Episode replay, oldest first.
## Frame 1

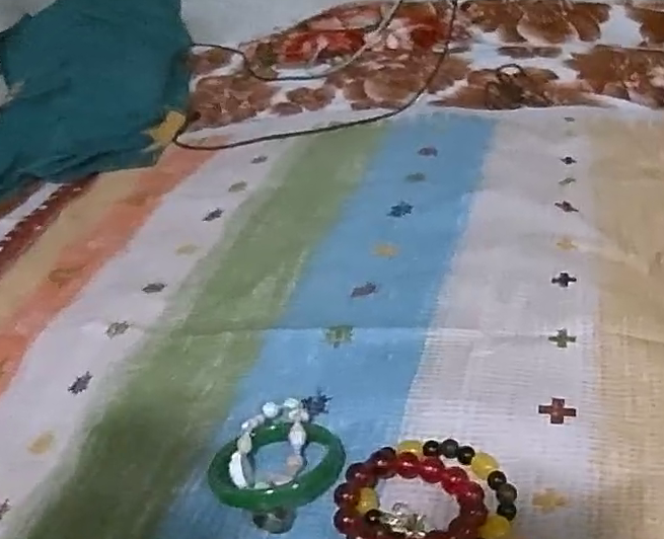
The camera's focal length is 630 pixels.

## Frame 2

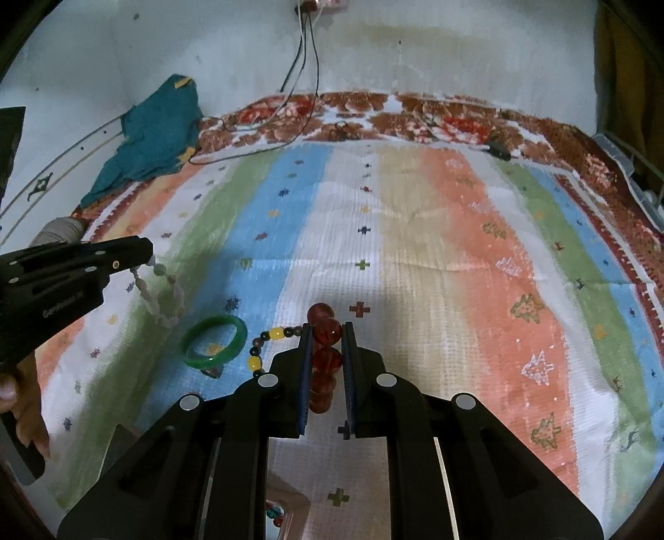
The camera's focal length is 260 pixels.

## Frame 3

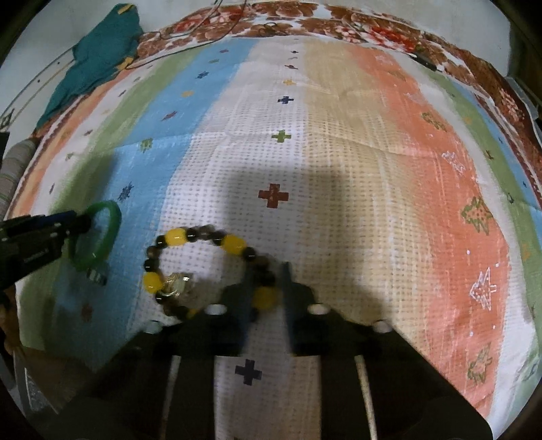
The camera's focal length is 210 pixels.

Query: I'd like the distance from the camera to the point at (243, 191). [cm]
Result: around 14.3 centimetres
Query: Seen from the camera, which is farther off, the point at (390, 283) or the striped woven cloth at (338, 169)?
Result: the striped woven cloth at (338, 169)
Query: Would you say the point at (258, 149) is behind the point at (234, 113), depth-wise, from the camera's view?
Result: no
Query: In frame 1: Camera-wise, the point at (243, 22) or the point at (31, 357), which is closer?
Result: the point at (31, 357)
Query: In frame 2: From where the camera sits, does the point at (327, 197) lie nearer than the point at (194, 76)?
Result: yes
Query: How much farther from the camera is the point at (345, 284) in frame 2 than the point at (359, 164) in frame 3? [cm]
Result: 11.8 centimetres
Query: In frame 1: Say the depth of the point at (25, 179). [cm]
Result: around 86.5 centimetres
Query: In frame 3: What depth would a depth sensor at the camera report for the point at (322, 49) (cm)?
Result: around 29.6 centimetres
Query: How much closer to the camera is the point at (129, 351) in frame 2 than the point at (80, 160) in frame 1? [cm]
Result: 63.3 centimetres
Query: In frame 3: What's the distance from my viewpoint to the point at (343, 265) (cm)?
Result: around 11.6 centimetres
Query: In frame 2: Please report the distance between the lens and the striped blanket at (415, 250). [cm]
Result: around 29.1 centimetres
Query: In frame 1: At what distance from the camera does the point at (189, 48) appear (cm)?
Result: around 108.2 centimetres
